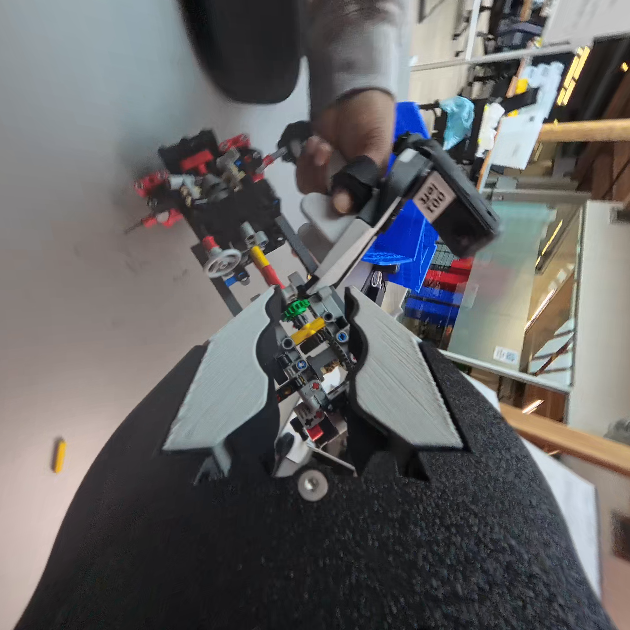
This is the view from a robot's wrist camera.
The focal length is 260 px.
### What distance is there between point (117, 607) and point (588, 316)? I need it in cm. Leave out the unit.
541.5

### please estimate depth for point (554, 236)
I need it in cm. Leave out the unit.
480.8

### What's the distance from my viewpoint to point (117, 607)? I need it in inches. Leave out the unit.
1.5

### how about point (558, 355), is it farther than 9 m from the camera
No.

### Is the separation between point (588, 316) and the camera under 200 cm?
No.

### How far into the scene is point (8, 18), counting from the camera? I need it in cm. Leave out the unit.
12.7

